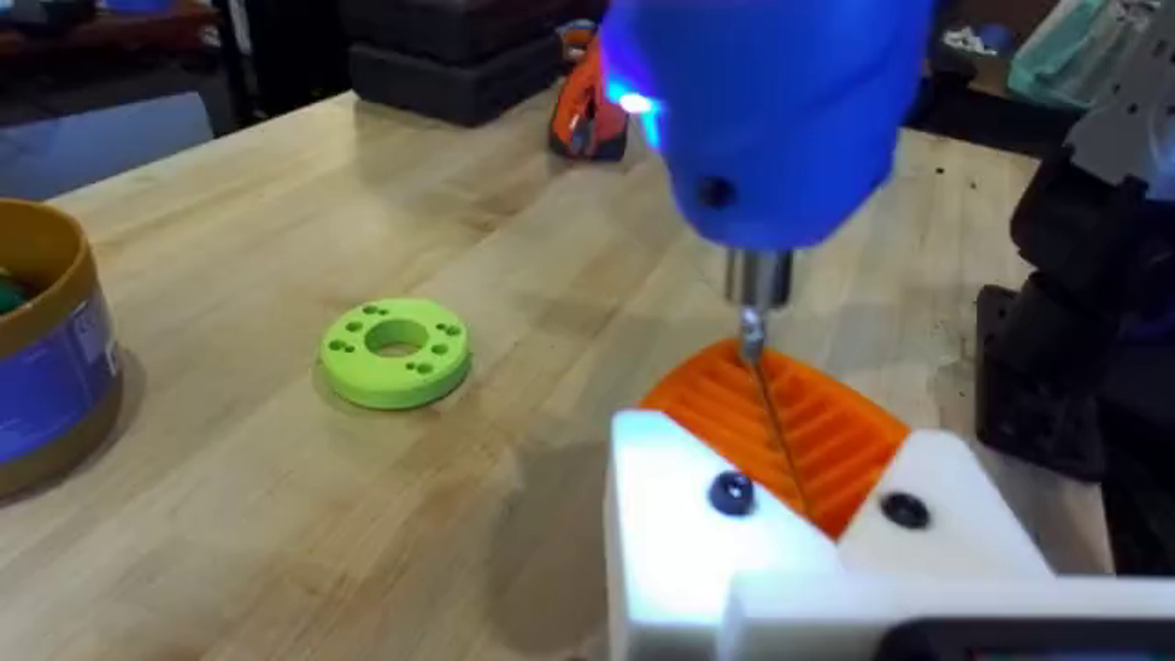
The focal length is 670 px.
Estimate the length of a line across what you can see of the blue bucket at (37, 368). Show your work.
Actual span ≈ 13.4 cm
Edges: (61, 212), (61, 476)
Span in pixels = 476 - 212 = 264 px
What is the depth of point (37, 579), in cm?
29.0
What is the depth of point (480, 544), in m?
0.325
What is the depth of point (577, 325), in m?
0.472
